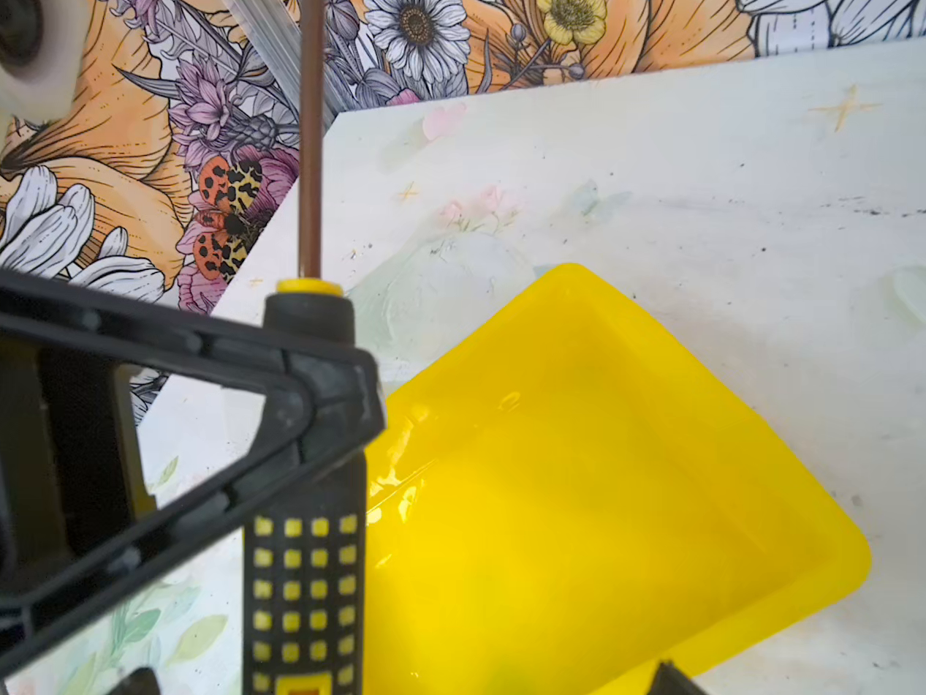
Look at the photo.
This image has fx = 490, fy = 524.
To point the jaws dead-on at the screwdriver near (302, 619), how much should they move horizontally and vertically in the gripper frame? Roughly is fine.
Just 19 millimeters left and 14 millimeters up.
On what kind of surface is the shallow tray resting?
The tray is resting on a white surface with a faint botanical print.
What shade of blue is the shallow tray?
It is yellow, not blue.
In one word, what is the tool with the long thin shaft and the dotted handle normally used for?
Screwing
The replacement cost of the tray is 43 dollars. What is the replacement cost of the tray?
43 dollars
